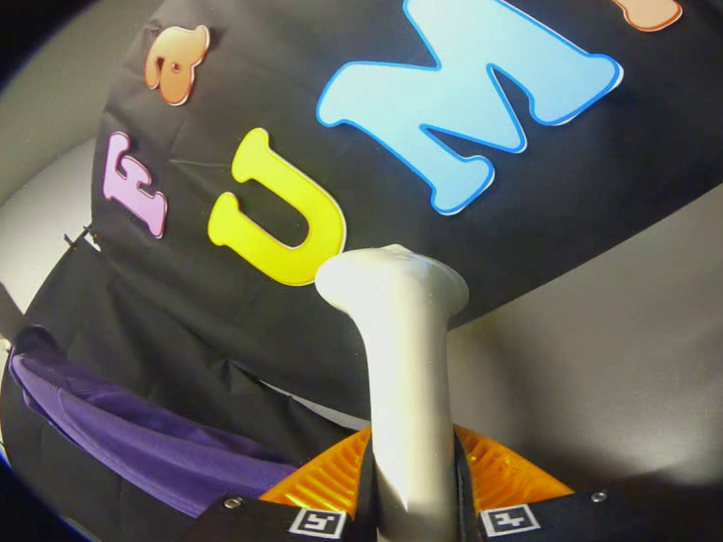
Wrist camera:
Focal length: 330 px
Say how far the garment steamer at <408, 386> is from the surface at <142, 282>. 1.146 m.
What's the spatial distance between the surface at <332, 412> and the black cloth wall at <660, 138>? 1.245 m.
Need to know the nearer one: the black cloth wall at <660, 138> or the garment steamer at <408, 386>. The garment steamer.
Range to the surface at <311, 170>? 0.536 m.
